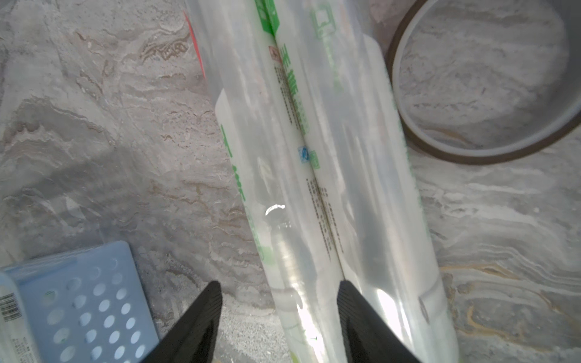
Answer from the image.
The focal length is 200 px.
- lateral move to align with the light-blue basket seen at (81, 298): Left by 171 mm
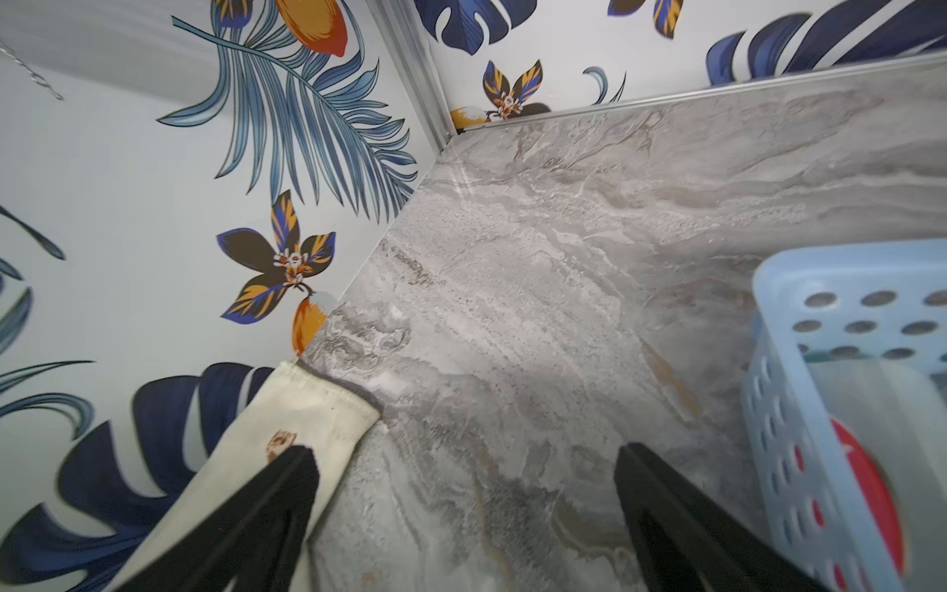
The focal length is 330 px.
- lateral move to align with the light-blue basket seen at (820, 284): Right by 122 mm
